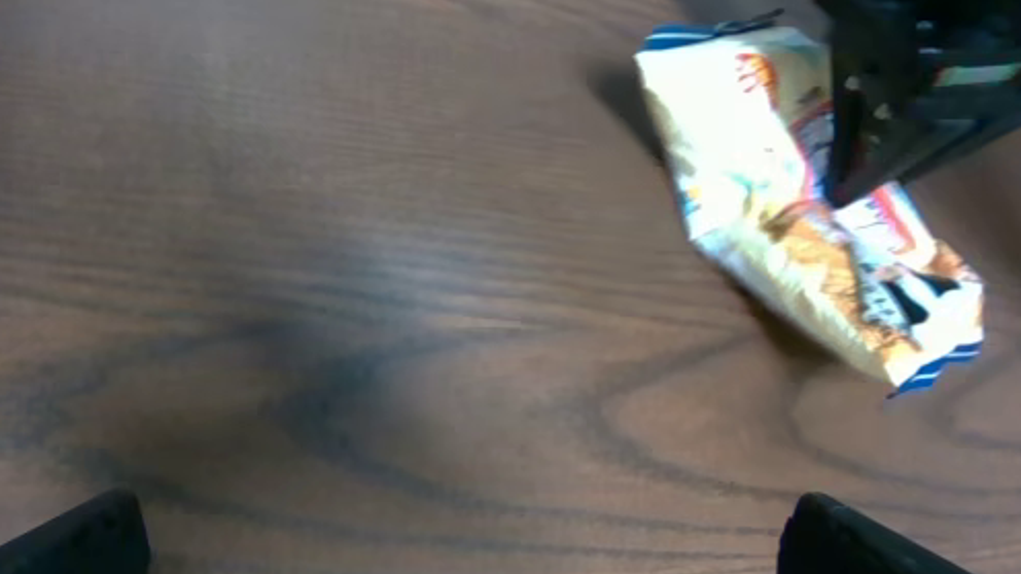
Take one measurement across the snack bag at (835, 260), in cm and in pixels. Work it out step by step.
True size ≈ 19.5 cm
Edges: (680, 27), (920, 388)
Size in the image = √((920 − 680)² + (388 − 27)²) = 433 px
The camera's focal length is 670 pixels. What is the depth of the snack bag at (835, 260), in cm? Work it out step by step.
Depth = focal length × true size ÷ size in the image = 670 × 19.5 ÷ 433 = 30.2 cm
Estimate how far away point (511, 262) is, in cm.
29.3
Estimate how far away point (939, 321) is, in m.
0.282
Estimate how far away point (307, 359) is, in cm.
24.9
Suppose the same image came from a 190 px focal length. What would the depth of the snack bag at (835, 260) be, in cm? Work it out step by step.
Depth = focal length × true size ÷ size in the image = 190 × 19.5 ÷ 433 = 8.6 cm
